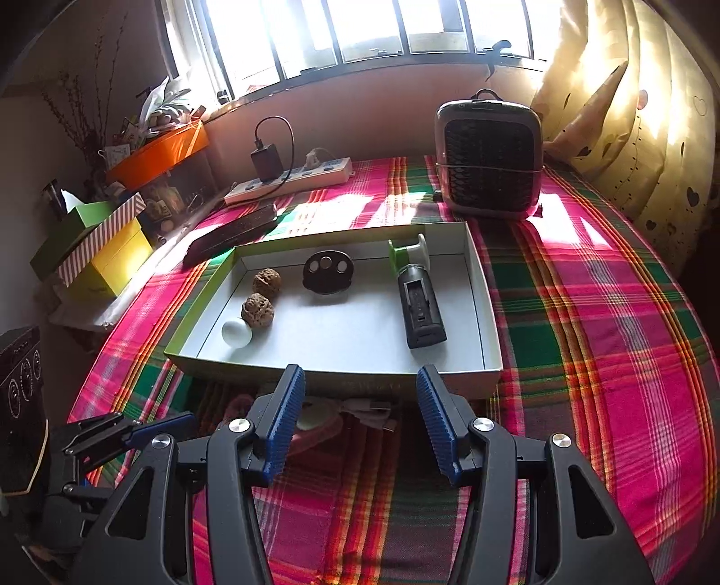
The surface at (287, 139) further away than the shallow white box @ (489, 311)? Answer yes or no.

Yes.

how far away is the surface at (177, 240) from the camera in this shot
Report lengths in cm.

45.8 centimeters.

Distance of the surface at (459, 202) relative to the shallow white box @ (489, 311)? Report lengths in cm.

16.7 centimeters.

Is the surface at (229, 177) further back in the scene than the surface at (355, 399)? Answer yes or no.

Yes.

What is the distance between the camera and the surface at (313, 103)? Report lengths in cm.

47.7 centimeters.

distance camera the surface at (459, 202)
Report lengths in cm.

27.5 centimeters.

